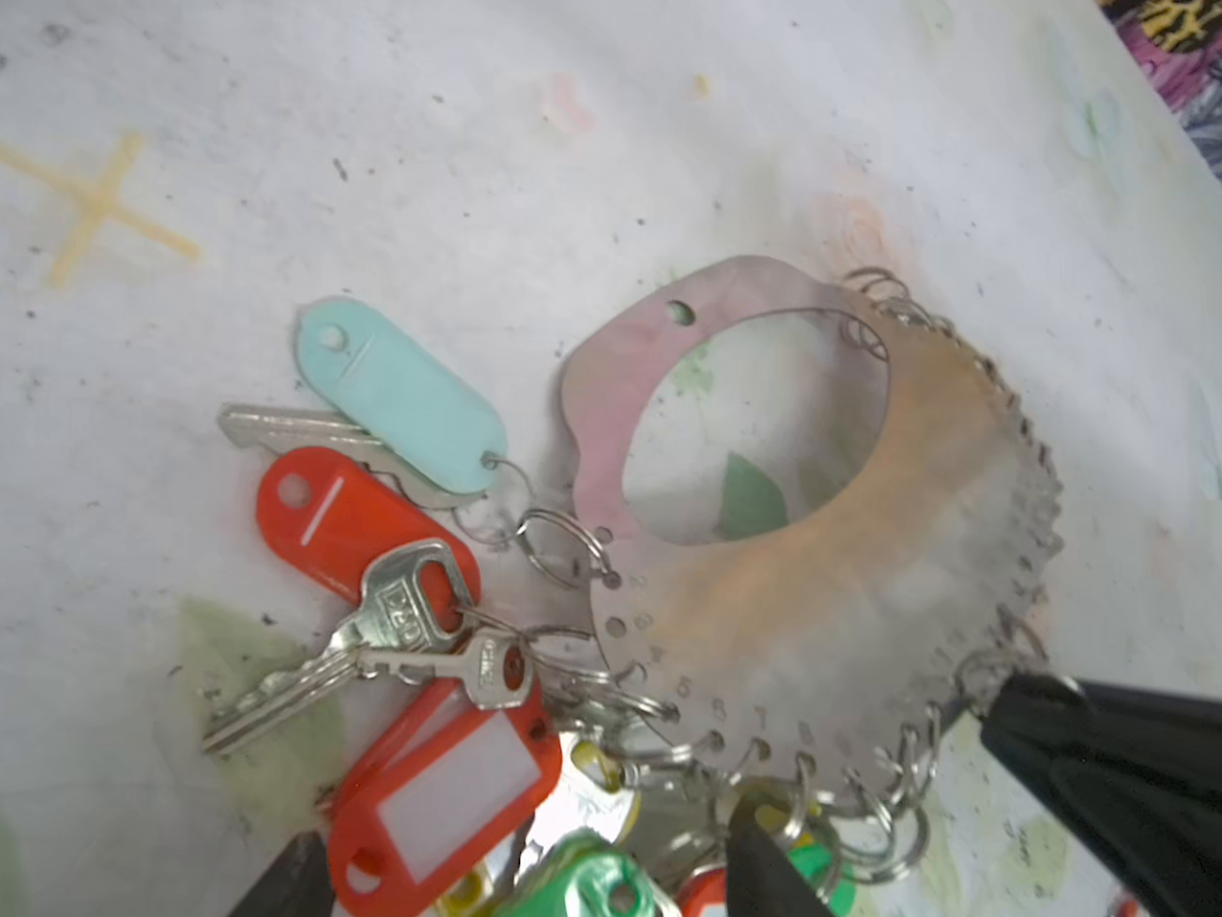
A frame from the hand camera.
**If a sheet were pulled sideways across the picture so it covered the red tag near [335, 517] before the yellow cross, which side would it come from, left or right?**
Right

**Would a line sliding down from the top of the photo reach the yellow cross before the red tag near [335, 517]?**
Yes

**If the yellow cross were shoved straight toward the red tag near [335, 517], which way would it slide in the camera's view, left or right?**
Right

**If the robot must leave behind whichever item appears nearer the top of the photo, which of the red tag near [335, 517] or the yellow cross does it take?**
The red tag

